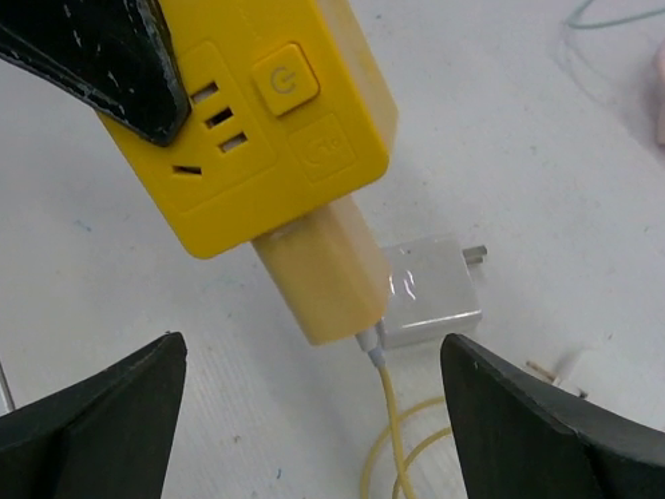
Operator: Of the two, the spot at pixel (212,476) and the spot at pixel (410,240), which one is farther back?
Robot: the spot at pixel (410,240)
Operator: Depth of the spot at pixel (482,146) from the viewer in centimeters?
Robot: 36.3 cm
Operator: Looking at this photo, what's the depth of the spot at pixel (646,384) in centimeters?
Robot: 29.3 cm
